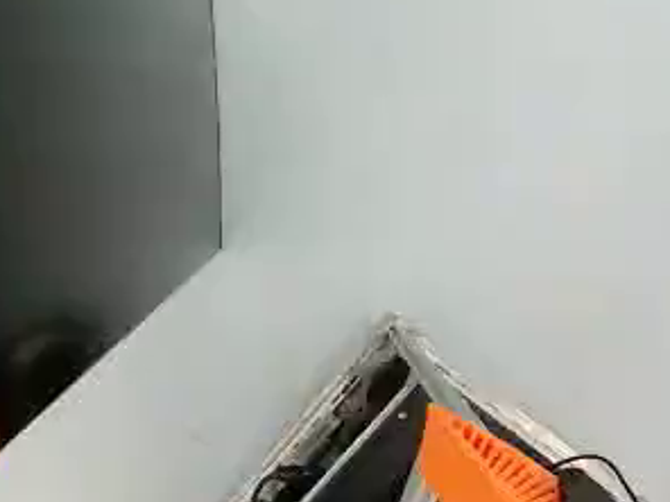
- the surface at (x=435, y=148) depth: 916 mm
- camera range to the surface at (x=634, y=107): 934 mm
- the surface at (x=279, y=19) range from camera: 879 mm
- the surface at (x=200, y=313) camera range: 892 mm
